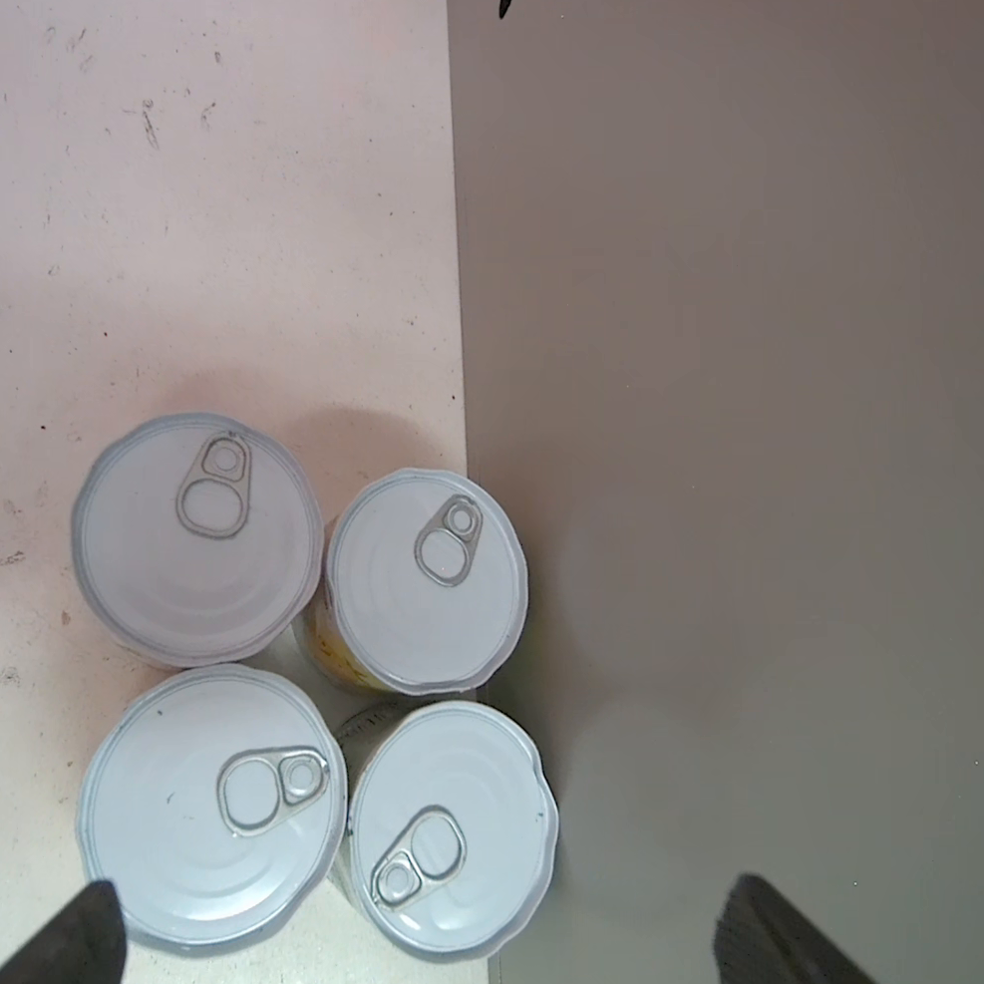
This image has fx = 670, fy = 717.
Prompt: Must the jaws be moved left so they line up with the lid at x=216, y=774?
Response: Yes.

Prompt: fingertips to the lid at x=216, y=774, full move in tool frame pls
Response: 5.7 cm left, 5.6 cm down, 8.5 cm forward.

